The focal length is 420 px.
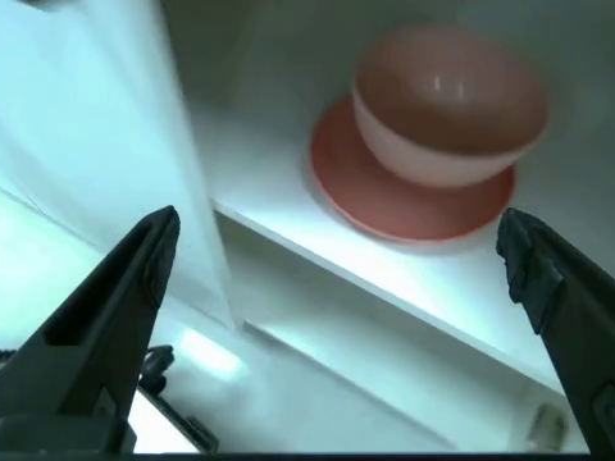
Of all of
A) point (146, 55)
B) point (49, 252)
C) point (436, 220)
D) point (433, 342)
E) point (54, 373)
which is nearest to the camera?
point (54, 373)

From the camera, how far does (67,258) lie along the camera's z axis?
714 mm

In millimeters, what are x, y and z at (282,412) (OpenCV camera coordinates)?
(-35, 261, 592)

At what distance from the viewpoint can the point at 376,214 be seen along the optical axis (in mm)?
287

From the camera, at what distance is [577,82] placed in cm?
36.2

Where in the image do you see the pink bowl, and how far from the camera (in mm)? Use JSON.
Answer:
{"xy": [449, 104], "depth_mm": 318}

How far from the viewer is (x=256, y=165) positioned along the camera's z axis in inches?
12.71

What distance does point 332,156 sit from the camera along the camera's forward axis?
1.020ft

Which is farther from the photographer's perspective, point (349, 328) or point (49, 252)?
point (49, 252)

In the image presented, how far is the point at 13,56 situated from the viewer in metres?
0.248

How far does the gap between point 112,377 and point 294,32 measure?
37.2 centimetres

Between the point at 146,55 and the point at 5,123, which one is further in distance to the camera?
the point at 5,123

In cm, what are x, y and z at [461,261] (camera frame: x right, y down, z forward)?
(10.6, 2.2, 28.2)

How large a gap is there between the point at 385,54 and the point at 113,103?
185mm

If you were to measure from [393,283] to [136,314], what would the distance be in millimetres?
205

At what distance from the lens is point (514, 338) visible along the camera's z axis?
258 mm

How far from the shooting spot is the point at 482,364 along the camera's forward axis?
0.504 meters

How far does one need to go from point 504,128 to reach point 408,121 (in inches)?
2.80
